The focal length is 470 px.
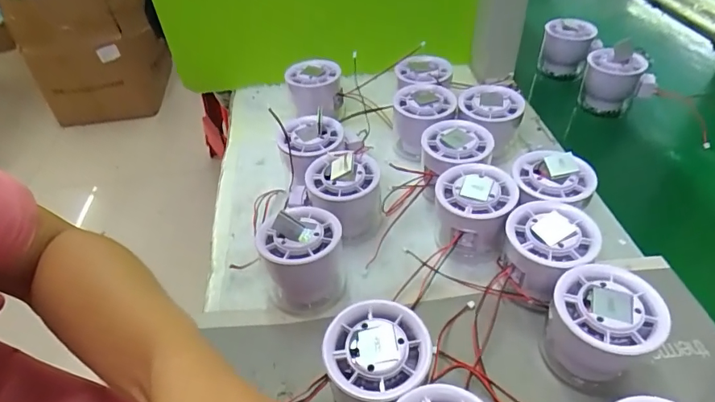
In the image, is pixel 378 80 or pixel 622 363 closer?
pixel 622 363

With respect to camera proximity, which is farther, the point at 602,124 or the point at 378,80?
the point at 378,80

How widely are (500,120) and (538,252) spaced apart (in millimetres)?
151

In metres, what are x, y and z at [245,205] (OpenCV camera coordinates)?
(-0.102, 0.004, 0.428)

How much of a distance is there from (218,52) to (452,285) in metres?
0.384

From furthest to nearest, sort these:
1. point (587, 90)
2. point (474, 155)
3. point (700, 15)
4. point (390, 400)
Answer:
point (700, 15)
point (587, 90)
point (474, 155)
point (390, 400)

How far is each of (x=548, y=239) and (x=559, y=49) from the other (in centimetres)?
36.6

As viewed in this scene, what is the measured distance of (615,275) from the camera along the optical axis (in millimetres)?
274

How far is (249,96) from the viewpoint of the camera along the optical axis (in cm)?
57.8

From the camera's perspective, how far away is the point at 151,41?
6.776 feet

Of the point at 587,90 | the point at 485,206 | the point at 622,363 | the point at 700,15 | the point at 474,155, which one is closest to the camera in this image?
the point at 622,363

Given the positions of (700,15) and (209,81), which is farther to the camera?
(700,15)

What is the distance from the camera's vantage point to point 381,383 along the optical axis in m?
0.245

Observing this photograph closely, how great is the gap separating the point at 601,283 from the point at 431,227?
153mm

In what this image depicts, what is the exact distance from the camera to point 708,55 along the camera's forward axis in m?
0.624

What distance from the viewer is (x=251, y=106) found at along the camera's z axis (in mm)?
576

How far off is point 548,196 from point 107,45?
6.879ft

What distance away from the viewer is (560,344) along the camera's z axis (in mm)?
284

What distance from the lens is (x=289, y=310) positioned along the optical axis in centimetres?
33.3

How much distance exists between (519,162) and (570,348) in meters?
0.141

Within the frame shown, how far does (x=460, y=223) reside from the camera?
0.331 meters

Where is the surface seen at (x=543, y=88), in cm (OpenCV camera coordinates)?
(24.6, -14.9, 61.9)

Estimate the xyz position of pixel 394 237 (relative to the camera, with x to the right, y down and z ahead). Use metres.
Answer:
(0.030, 0.030, 0.387)
